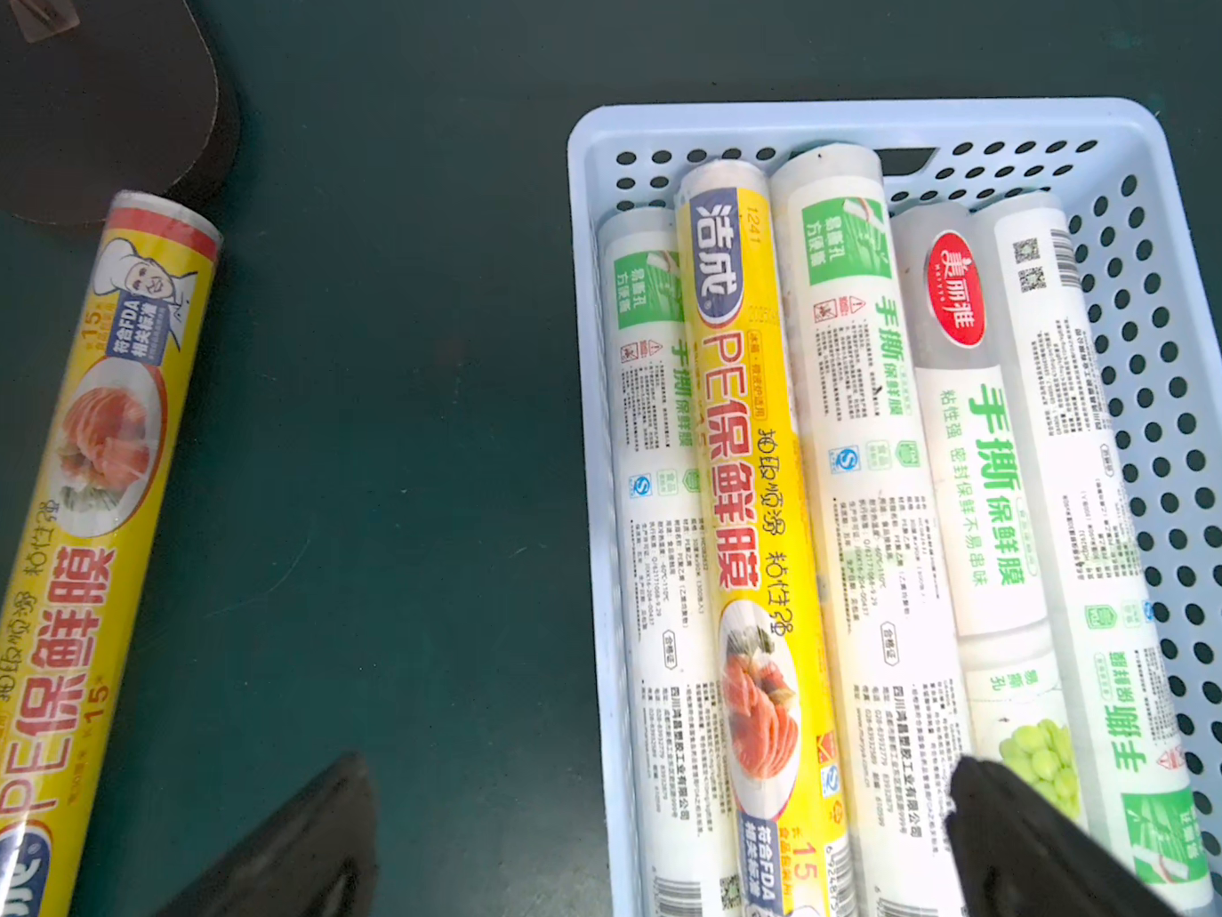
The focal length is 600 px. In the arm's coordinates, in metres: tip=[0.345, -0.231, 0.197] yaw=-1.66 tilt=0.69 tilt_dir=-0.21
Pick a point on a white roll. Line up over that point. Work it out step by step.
White roll: at (689, 831)
Where the gripper would land: (639, 680)
Error right in the picture ~ 0.018 m
Error up in the picture ~ -0.050 m
Picture right, in the arm's axes = (cos(yaw), sin(yaw)) = (cos(-1.66), sin(-1.66)) = (-0.089, -0.996)
Picture up, in the arm's axes = (-sin(yaw), cos(yaw)) = (0.996, -0.089)
Move = error right * picture right + error up * picture up = 0.018 * (-0.089, -0.996) + (-0.050) * (0.996, -0.089) = (-0.051, -0.013) m
Goal = tip + move = (0.345, -0.231) + (-0.051, -0.013) = (0.294, -0.244) m
Length of the move = sqrt((-0.051)**2 + (-0.013)**2) = 0.053 m
Lined up before the move (within 0.02 m)? 0.053 >= 0.02, so no
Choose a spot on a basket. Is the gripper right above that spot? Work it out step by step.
Basket: at (979, 152)
Where the gripper would land: (639, 680)
Error right in the picture ~ 0.143 m
Error up in the picture ~ 0.204 m
Picture right, in the arm's axes = (cos(yaw), sin(yaw)) = (cos(-1.66), sin(-1.66)) = (-0.089, -0.996)
Picture up, in the arm's axes = (-sin(yaw), cos(yaw)) = (0.996, -0.089)
Move = error right * picture right + error up * picture up = 0.143 * (-0.089, -0.996) + 0.204 * (0.996, -0.089) = (0.190, -0.161) m
Goal = tip + move = (0.345, -0.231) + (0.190, -0.161) = (0.535, -0.392) m
Length of the move = sqrt(0.190**2 + (-0.161)**2) = 0.249 m
Lined up (within 0.02 m)? 0.249 >= 0.02, so no
